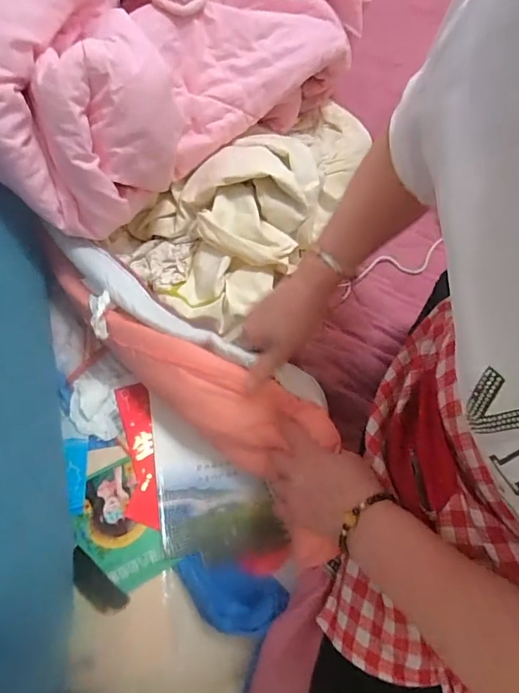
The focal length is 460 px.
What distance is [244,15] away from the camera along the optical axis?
56.4 cm

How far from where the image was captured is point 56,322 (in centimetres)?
62.7

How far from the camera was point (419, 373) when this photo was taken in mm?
422

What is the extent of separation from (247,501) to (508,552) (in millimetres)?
292

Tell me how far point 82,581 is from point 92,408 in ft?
0.643

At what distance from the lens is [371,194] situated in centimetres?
43.7

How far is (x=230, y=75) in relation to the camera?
1.884 feet

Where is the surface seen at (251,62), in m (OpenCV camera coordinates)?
(-0.010, -0.359, 0.578)

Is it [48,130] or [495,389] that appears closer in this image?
[495,389]

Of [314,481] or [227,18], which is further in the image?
[227,18]

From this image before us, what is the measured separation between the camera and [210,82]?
57.0cm

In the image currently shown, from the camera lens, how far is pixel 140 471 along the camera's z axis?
1.838 ft

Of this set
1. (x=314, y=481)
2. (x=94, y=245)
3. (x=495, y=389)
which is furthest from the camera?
(x=94, y=245)

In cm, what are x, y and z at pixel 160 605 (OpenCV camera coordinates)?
(-11.1, 28.9, 51.0)

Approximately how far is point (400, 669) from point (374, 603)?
5.1 cm

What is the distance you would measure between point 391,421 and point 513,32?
313 mm

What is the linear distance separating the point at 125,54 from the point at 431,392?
42.3 cm

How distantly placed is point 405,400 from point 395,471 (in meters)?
0.064

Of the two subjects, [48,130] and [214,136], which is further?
[214,136]

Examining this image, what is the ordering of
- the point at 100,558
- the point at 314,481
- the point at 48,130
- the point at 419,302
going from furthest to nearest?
the point at 419,302 → the point at 100,558 → the point at 48,130 → the point at 314,481

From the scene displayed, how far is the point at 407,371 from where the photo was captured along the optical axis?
1.424 feet

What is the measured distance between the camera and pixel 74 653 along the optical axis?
46.0cm

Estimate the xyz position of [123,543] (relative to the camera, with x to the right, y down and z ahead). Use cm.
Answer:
(-15.4, 22.3, 51.6)
